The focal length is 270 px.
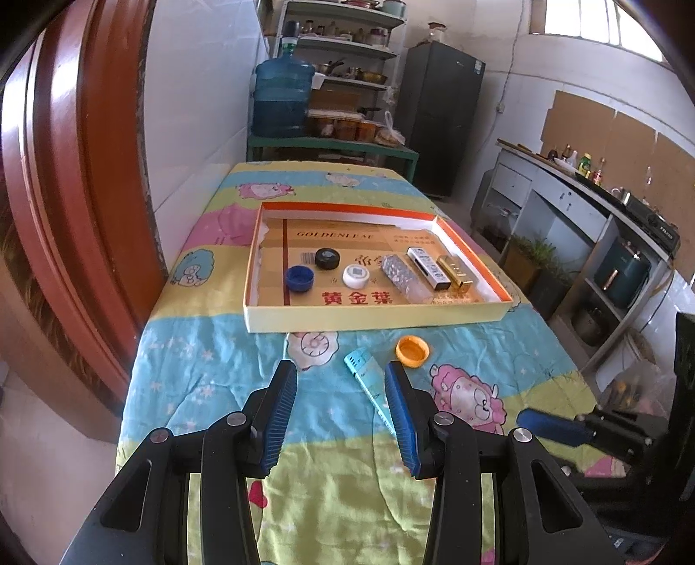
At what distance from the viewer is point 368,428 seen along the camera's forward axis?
0.18 m

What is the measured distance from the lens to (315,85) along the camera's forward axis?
115.7 centimetres

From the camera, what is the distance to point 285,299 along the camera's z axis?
270mm

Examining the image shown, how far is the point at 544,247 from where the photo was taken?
1178mm

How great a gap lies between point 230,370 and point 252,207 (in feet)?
1.05

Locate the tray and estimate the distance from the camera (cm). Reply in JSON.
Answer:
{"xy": [374, 320], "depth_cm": 24.7}

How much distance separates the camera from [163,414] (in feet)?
0.52

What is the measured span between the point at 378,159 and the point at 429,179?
0.51m

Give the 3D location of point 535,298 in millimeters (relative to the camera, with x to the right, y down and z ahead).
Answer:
(1037, 5, 1175)

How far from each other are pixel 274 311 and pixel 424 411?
0.16 metres

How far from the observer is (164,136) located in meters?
0.22

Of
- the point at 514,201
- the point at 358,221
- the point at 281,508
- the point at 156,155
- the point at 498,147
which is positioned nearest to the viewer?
the point at 281,508

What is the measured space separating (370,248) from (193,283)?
233 mm

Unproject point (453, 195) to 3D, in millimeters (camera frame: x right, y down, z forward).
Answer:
(1107, -1025, 2387)

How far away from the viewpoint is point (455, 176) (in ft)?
7.41

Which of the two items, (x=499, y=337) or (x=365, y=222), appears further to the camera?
(x=365, y=222)

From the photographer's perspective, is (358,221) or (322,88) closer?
(358,221)

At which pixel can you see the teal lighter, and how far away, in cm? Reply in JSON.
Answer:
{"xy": [367, 383], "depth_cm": 20.4}

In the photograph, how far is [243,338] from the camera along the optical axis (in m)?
0.23
